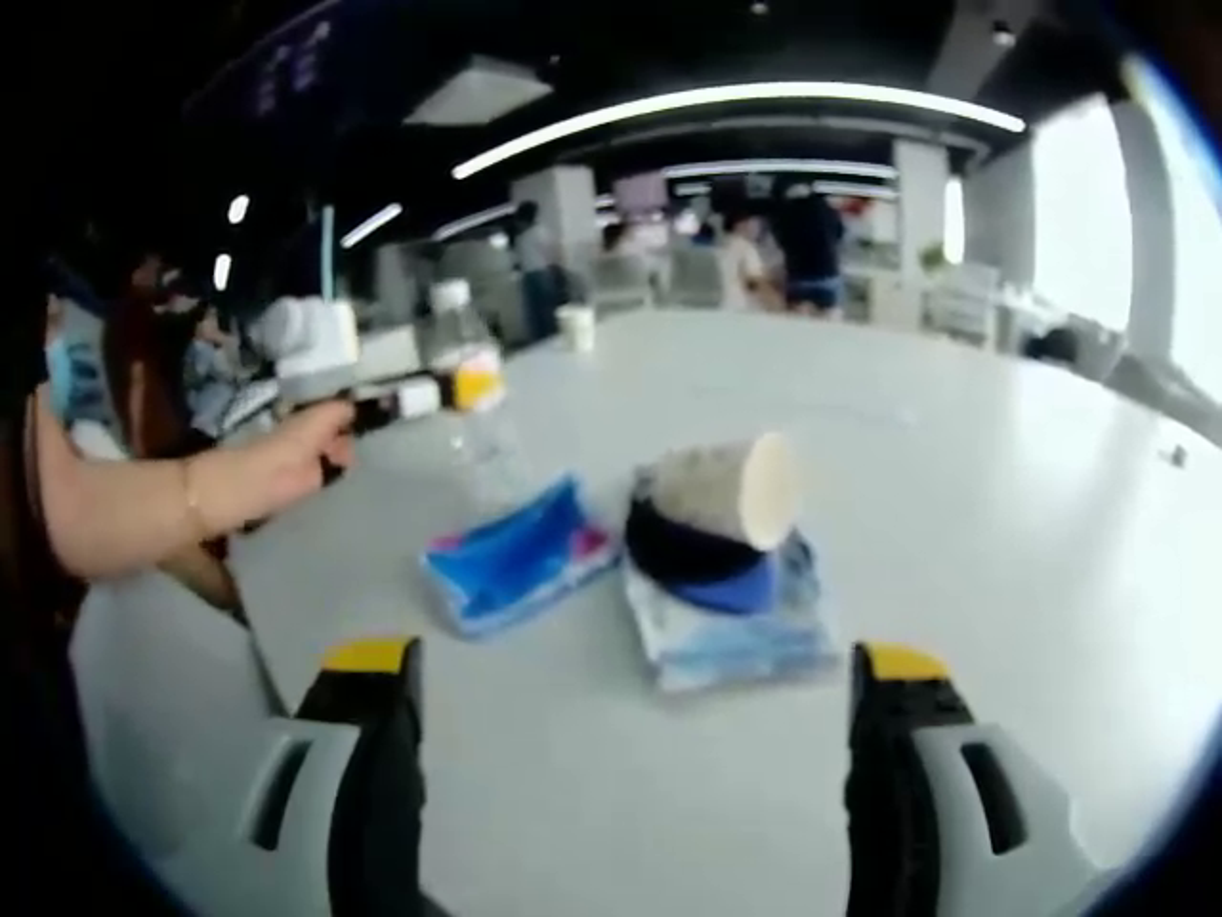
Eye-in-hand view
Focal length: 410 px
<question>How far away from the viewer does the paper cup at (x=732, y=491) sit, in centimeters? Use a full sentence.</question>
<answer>From where the picture was taken, the paper cup at (x=732, y=491) is about 22 centimeters away.</answer>
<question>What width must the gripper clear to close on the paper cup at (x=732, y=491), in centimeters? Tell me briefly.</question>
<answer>The width of the paper cup at (x=732, y=491) is 5 centimeters.</answer>
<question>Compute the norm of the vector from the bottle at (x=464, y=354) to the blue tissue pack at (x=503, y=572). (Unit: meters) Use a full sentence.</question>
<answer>As the crow flies, the bottle at (x=464, y=354) to the blue tissue pack at (x=503, y=572) is 0.18 meters.</answer>
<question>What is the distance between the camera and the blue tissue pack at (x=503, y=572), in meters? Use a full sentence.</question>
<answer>The blue tissue pack at (x=503, y=572) appears at a camera distance of 0.27 meters.</answer>
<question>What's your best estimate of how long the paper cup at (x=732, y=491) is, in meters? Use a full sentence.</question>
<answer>At its longest, the paper cup at (x=732, y=491) measures roughly 0.09 meters.</answer>
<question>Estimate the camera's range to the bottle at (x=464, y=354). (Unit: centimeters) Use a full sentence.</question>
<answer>The distance between the lens and the bottle at (x=464, y=354) is 31 centimeters.</answer>
